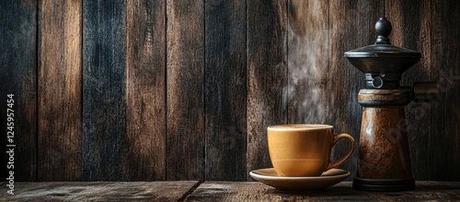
Distance of the surface at [328, 85] from the lens?
Answer:
176 cm.
Tell me the distance from the camera to the vintage coffee mill located at [386, 112].
Answer:
162 cm.
In this image, is the grinder metal top located at [383, 54] over 300 cm away from the camera?
Answer:
No.
Looking at this photo, what's the depth of the coffee cup located at [304, 148]?
Answer:
159 cm.
Depth reading at the saucer located at [299, 181]?
Answer:
156 cm.
